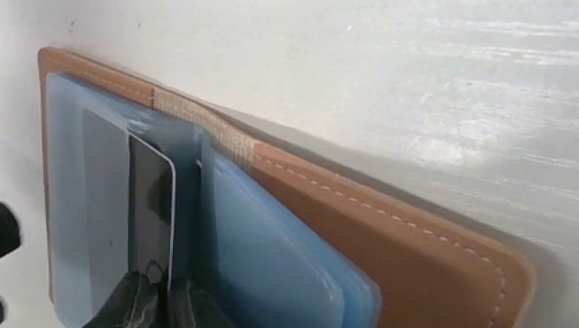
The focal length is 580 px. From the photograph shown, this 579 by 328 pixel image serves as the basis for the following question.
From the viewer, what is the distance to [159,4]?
0.152 m

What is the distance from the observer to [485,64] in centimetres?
10.3

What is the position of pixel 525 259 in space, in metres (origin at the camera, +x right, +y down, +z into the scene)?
(0.038, 0.016, 0.104)

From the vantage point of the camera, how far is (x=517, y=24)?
0.099 m

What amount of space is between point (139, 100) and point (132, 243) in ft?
0.134

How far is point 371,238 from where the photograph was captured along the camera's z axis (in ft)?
0.393

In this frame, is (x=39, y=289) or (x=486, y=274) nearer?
(x=486, y=274)

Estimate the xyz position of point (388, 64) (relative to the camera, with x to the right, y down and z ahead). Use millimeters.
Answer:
(17, -18, 114)

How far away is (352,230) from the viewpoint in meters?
0.122

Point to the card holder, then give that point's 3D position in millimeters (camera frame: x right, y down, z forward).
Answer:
[429, 267], at (25, 19, 113)

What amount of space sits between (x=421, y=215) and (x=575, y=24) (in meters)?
0.039

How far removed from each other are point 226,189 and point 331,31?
0.137ft

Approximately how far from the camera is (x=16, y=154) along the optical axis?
23.2cm

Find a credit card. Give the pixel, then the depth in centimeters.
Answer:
[151,209], 14.7 centimeters

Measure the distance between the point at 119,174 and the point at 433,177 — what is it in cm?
8.5

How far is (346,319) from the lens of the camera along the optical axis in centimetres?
11.6

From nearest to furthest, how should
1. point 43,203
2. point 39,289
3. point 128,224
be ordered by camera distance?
point 128,224 < point 43,203 < point 39,289

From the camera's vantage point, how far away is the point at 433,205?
0.114m

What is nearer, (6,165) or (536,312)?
(536,312)
